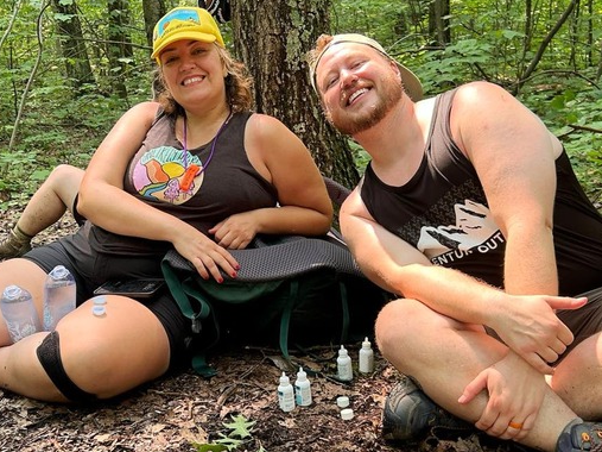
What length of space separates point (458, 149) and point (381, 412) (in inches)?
40.1

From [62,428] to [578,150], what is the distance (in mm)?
3816

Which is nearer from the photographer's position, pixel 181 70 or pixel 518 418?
pixel 518 418

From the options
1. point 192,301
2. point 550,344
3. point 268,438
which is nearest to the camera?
point 550,344

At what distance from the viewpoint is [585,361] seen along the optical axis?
1.88 m

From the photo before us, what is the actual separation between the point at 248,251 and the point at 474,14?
6476mm

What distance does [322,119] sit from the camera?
3602mm

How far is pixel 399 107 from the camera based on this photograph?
222 centimetres

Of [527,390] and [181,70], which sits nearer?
[527,390]

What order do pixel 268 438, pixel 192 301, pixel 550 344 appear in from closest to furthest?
pixel 550 344 → pixel 268 438 → pixel 192 301

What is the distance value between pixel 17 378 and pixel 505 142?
6.82 ft

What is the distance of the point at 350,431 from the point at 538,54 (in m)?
4.11

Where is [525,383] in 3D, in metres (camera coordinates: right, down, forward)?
(0.66, 0.47, 1.84)

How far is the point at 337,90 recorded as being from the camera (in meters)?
2.24

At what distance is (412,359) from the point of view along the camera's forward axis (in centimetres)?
205

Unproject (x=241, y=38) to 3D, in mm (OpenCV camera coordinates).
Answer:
(-347, -1090, 3517)

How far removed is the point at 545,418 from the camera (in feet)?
6.08

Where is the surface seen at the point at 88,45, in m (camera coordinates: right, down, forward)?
(-4.45, -3.76, 12.48)

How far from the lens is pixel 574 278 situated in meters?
2.13

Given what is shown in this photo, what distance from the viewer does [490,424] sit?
1885 mm

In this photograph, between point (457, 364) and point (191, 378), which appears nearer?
point (457, 364)

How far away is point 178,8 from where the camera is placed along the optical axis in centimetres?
276

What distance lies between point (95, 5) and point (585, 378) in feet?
35.1
